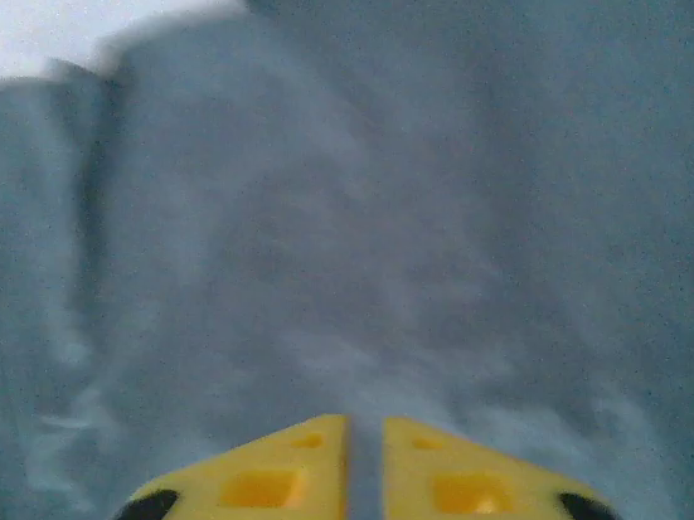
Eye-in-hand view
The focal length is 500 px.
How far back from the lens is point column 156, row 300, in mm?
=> 345
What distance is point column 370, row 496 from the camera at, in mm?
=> 292
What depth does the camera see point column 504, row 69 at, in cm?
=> 24.1
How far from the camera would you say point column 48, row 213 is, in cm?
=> 38.1
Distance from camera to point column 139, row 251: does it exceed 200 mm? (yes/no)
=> yes
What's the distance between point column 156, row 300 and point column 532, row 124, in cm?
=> 26.3
